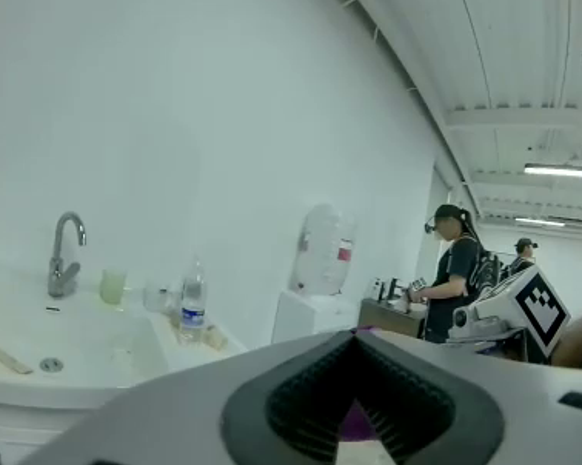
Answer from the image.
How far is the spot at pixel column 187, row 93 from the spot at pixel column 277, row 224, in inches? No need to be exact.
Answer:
27 inches
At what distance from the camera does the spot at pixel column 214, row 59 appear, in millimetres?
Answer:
846 millimetres
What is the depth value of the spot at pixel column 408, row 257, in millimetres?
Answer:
2134 millimetres
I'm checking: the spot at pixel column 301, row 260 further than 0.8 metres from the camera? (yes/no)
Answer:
yes
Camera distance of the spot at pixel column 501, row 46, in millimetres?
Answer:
1011 millimetres
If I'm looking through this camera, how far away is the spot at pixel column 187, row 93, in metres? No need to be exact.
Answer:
0.82 metres
